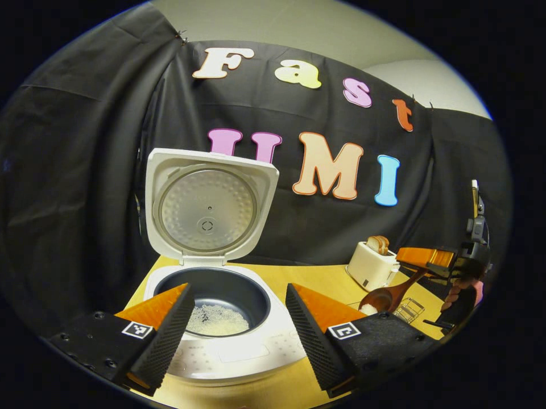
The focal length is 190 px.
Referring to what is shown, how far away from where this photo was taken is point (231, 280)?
13.03 inches

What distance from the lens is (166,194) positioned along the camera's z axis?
0.258 m

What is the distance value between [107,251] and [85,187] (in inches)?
11.53

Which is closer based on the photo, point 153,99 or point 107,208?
point 107,208

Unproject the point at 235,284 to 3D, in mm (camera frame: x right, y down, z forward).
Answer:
(-70, 184, 330)

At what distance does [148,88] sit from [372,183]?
1107 millimetres

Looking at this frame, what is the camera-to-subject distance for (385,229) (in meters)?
0.807

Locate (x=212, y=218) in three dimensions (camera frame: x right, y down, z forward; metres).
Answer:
(-0.108, 0.030, 0.316)

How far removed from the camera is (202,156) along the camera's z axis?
0.256m

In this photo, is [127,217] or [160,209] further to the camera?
[127,217]

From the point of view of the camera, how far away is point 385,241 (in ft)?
1.907

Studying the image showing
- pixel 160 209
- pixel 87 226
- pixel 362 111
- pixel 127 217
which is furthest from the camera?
pixel 362 111

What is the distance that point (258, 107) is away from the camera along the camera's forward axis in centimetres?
66.6

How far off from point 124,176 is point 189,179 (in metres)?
0.453

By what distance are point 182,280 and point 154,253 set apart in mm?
502

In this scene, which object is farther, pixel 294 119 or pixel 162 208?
pixel 294 119

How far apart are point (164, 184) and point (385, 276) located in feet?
2.270

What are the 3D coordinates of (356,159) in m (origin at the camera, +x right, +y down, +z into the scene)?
(0.384, -0.226, 0.744)

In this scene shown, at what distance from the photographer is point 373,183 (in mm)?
786

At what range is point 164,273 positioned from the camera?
0.260 m

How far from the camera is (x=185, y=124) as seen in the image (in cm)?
62.6

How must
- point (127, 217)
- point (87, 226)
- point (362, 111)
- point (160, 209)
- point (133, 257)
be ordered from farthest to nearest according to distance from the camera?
point (362, 111) > point (133, 257) > point (127, 217) > point (87, 226) > point (160, 209)

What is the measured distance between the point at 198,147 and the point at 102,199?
44.0 centimetres
